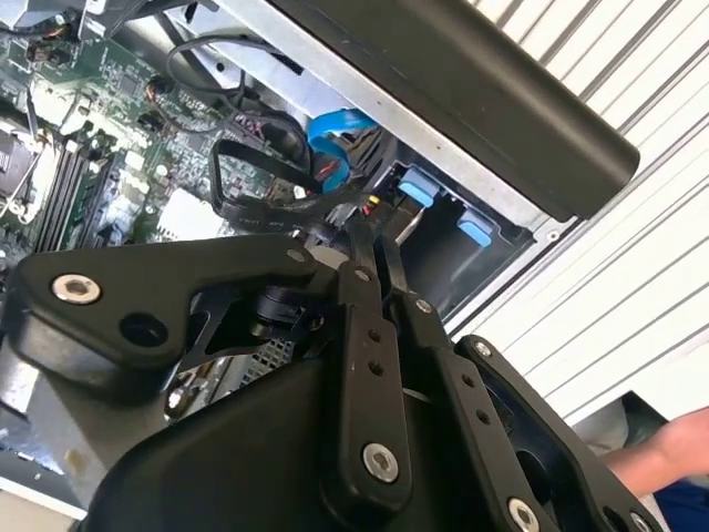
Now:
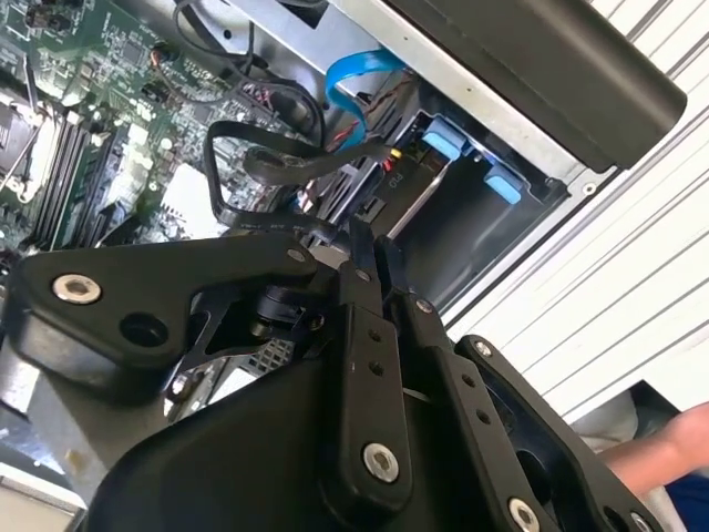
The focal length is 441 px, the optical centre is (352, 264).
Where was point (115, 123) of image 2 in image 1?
[112, 149]
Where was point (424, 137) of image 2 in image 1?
[400, 186]
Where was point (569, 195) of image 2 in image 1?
[535, 241]
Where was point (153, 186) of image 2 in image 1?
[149, 209]
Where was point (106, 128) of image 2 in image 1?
[104, 154]
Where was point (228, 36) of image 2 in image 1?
[221, 68]
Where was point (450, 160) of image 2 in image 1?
[424, 206]
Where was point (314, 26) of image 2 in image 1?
[299, 73]
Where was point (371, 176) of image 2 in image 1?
[353, 215]
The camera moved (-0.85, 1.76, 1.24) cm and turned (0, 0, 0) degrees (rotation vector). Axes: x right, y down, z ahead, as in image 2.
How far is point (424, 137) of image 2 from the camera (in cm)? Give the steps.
Match in image 1: (400, 186)
Lens distortion: small
With the camera's turn undone = (400, 186) rotated by (0, 0, 0) degrees = (400, 186)
Disparity in y = 186 - 137 = 49 px
Pixels from centre = 186 - 264 = -78 px
Depth = (focal length * move down - pixels from centre * move ahead) / disparity = (441 * 1.76 - (-78) * 1.24) / 49 = (776.16 - (-96.72)) / 49 = 872.88 / 49 = 17.8 cm
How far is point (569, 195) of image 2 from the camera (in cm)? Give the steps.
Match in image 1: (535, 241)
Lens distortion: small
With the camera's turn undone = (535, 241) rotated by (0, 0, 0) degrees = (535, 241)
Disparity in y = 241 - 195 = 46 px
Pixels from centre = 241 - 264 = -23 px
Depth = (focal length * move down - pixels from centre * move ahead) / disparity = (441 * 1.76 - (-23) * 1.24) / 46 = (776.16 - (-28.52)) / 46 = 804.68 / 46 = 17.5 cm
